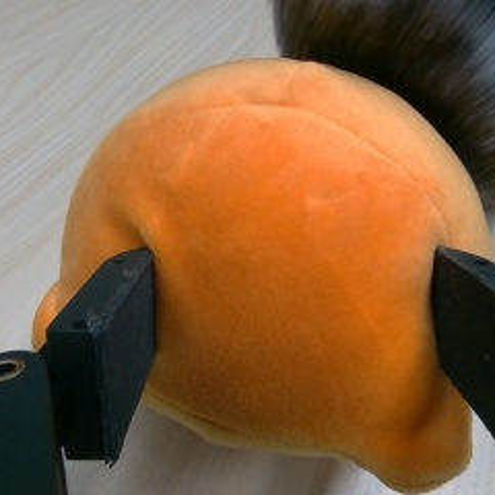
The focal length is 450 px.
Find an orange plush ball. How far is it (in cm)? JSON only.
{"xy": [285, 182], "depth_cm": 8.6}
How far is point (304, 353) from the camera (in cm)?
8.6
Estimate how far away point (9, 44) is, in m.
0.33
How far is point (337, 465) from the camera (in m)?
0.16
